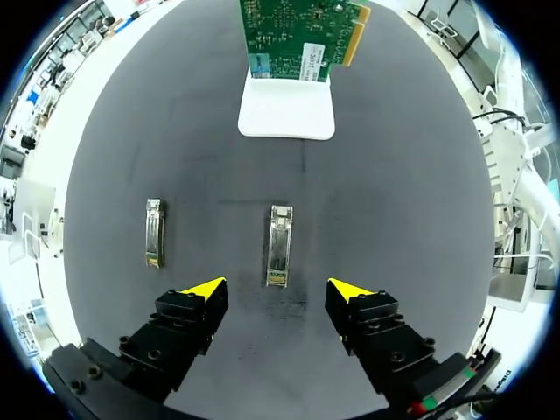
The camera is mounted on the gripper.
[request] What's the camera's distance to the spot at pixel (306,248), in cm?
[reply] About 13.1 centimetres.
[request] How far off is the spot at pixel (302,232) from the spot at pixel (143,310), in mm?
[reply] About 167 millimetres.
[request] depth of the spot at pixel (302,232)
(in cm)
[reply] About 13.3 centimetres.
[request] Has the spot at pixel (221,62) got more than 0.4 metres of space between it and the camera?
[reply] No.
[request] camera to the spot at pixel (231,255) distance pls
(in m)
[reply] About 0.129 metres.
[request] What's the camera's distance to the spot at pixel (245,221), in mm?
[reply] About 133 millimetres.
